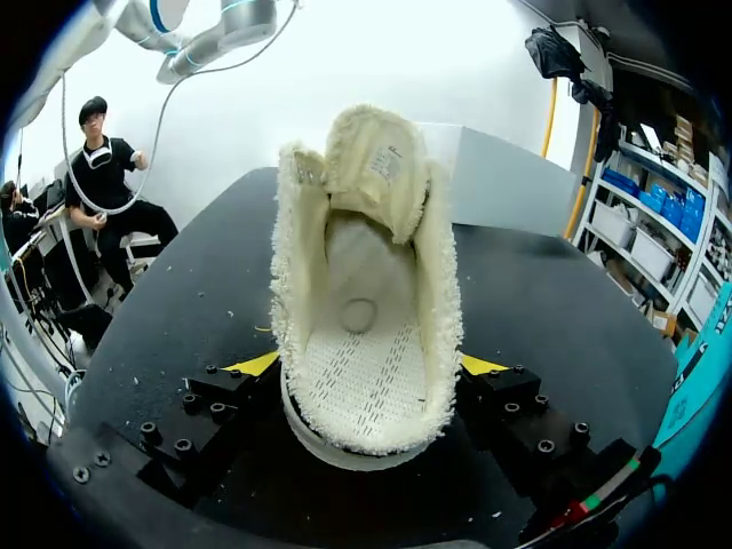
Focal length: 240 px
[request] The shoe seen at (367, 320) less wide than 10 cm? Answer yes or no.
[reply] Yes.
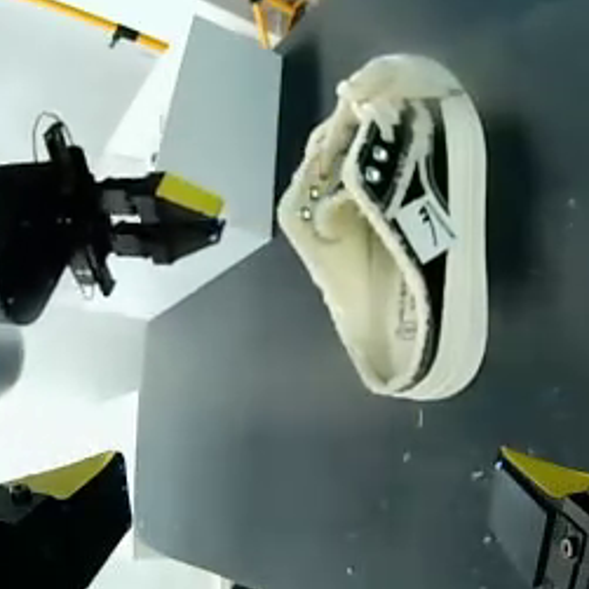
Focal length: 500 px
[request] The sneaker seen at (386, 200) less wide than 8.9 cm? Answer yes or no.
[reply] No.
